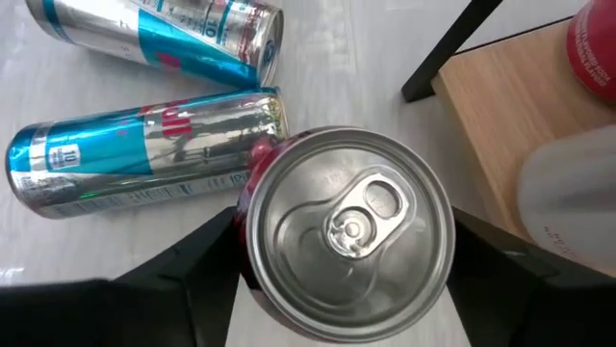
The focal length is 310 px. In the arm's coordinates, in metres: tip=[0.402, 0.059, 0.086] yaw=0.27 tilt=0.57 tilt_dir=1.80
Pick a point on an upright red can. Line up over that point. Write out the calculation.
Upright red can: pixel (347, 226)
Spot straight below the gripper: (336, 226)
Gap right in the image ≈ -0.001 m
Gap up in the image ≈ -0.001 m
Image right, in the arm's axes = (cos(yaw), sin(yaw)) = (cos(0.27), sin(0.27)) = (0.964, 0.267)
Image up, in the arm's axes = (-sin(yaw), cos(yaw)) = (-0.267, 0.964)
Move = gap right × image right + gap up × image up = -0.001 × (0.964, 0.267) + (-0.001) × (-0.267, 0.964) = (-0.001, -0.001) m
New position = tip + move = (0.402, 0.059) + (-0.001, -0.001) = (0.401, 0.058) m
Distance to move = √((-0.001)² + (-0.001)²) = 0.001 m
Already lined up (within 0.02 m)? 0.001 < 0.02, so yes
